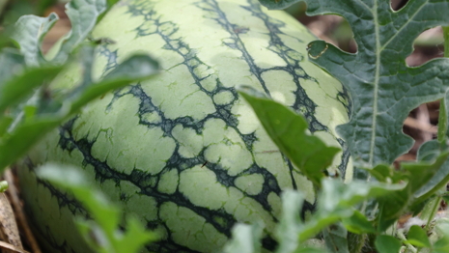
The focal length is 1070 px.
Query: From this photo, how wide is the watermelon at (182,124)?
Result: approximately 18.4 cm
Query: Give me the range from the camera to the watermelon at (182,124).
Result: approximately 56.5 cm
